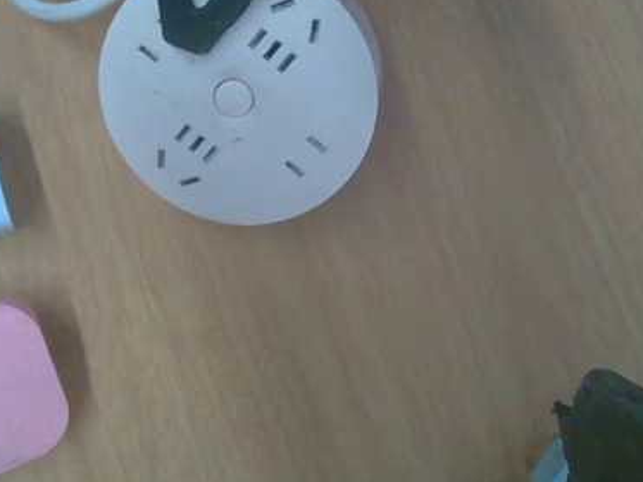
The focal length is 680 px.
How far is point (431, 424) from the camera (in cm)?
28.8
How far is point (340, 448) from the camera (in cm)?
27.7
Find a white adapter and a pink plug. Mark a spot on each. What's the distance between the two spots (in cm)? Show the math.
White adapter: at (247, 131), depth ~ 23.7 cm
Pink plug: at (2, 398), depth ~ 22.9 cm
Difference across the image ~ 12.3 cm
Depth difference = 23.7 - 22.9 = 0.8 cm
Distance = sqrt(difference across the image**2 + depth difference**2) = sqrt(12.3**2 + 0.8**2) = 12.3 cm
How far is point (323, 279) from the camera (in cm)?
28.9
